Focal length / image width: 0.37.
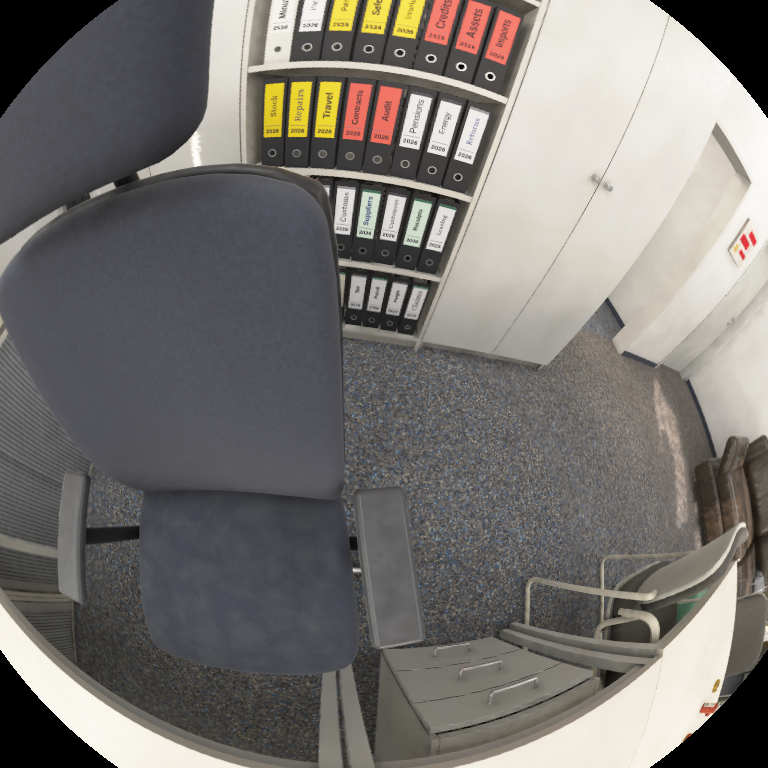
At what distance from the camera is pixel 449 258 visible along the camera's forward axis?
963mm

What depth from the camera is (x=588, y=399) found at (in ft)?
4.892

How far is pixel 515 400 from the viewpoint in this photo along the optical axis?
54.00 inches

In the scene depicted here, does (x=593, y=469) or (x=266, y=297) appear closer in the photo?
(x=266, y=297)

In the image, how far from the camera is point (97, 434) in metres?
0.244

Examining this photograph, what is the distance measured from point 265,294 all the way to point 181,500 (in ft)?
1.663

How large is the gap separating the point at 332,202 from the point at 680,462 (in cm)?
306.8

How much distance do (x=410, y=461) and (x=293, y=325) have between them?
98.9cm

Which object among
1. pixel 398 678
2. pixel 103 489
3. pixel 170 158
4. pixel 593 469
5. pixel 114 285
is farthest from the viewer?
pixel 593 469

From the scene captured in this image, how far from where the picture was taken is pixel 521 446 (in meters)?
1.229

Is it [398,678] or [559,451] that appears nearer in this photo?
[398,678]

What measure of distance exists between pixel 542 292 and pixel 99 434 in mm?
1421

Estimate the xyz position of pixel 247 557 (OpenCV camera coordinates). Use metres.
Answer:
(-0.252, 0.320, 0.407)

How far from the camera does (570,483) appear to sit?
1.156 m

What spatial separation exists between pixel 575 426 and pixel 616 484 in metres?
0.469

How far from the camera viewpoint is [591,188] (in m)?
0.610

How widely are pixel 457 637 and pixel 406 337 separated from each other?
4.417 feet

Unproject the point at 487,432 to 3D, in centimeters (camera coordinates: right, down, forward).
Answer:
(48.3, 22.6, 124.0)

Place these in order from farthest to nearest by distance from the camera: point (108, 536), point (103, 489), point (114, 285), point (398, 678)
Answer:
point (103, 489) → point (398, 678) → point (108, 536) → point (114, 285)

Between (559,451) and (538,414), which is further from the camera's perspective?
(538,414)

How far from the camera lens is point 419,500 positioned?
1026 millimetres

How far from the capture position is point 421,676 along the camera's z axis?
443 millimetres

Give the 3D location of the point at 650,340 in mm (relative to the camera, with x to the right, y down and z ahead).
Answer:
(2368, -386, 1681)
